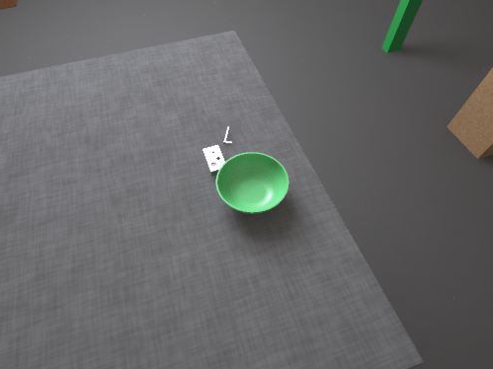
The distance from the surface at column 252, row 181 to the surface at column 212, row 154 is 0.105 m.
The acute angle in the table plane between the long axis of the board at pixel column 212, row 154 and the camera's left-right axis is 70 degrees.
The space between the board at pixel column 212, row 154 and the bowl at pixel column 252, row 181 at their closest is 0.016 m.
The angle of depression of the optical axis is 56 degrees.
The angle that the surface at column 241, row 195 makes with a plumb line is 88 degrees.
